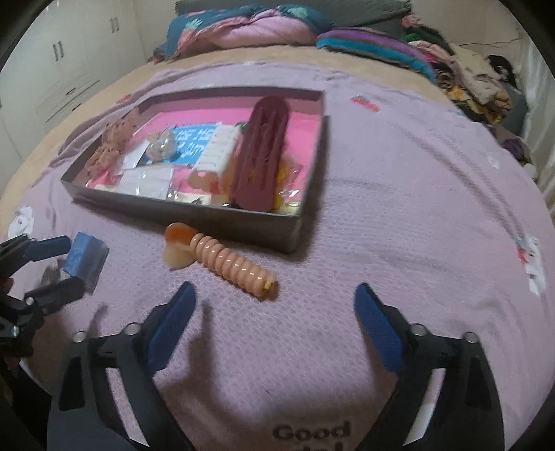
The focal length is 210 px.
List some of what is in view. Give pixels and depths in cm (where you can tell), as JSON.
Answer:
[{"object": "peach spiral hair clip", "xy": [222, 258], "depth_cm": 12.7}, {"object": "grey tray", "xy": [194, 212], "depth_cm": 12.9}, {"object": "box", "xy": [85, 254]}]

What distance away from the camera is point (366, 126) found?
0.24m

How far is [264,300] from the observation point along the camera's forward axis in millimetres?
125

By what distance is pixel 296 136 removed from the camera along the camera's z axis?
0.756ft

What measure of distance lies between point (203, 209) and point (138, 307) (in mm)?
87

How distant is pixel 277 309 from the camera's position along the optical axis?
0.399 feet

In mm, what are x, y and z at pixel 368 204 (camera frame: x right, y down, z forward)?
(77, -20, 165)

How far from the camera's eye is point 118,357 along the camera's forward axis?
0.162 ft

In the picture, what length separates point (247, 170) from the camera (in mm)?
141

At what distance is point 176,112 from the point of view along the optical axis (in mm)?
297

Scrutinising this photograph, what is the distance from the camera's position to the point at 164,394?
88 mm

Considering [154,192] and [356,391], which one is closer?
[356,391]

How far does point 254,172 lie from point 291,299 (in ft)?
0.29

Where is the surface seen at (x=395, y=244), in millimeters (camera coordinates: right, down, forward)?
(89, 12, 140)

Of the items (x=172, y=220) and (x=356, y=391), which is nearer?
(x=356, y=391)

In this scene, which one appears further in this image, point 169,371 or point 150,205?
point 150,205

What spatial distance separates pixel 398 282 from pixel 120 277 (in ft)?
0.68

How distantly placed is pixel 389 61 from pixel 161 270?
1.16 m
